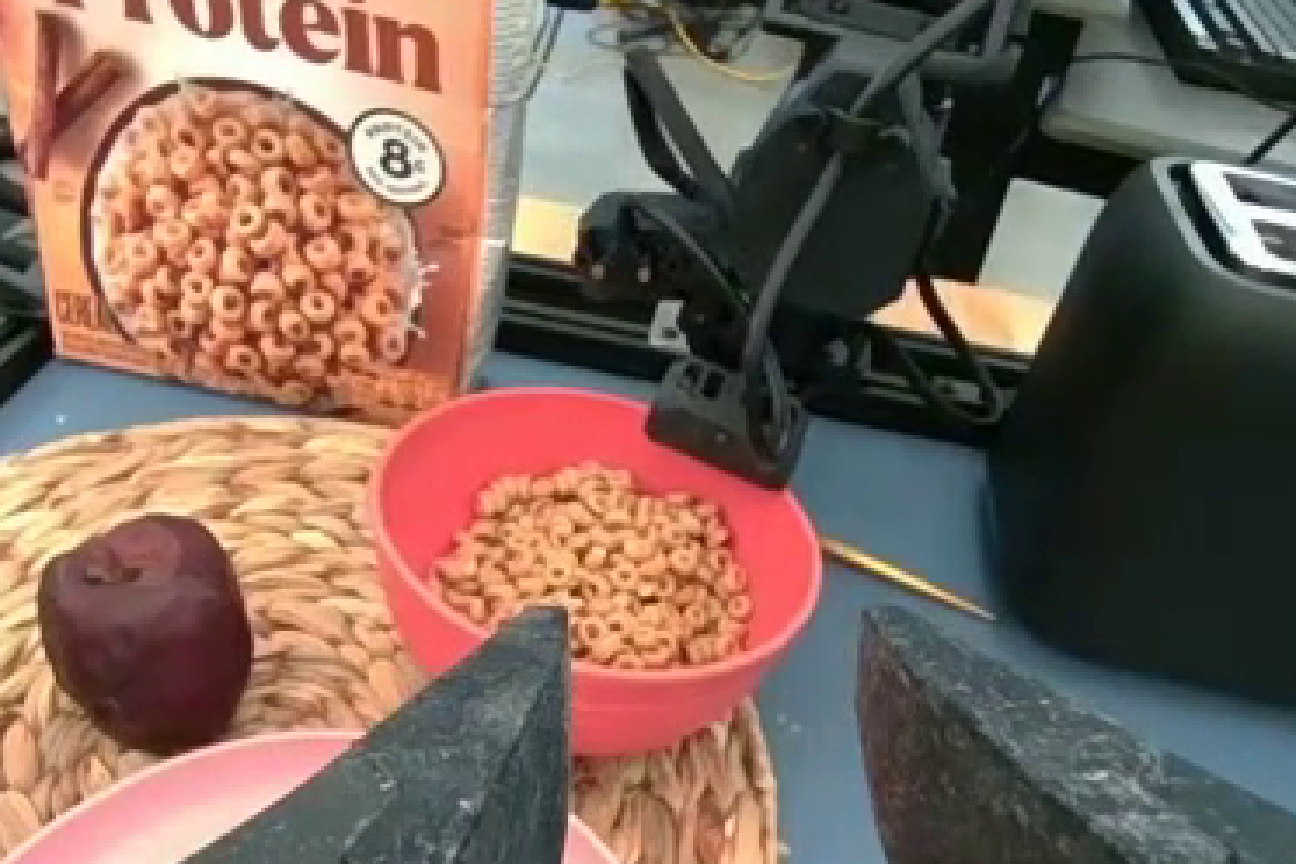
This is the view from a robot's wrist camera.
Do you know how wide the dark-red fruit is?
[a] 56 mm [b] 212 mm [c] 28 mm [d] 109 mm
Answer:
a
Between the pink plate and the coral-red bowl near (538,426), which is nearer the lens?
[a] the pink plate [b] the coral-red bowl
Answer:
a
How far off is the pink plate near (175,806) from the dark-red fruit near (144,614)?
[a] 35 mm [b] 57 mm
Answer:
b
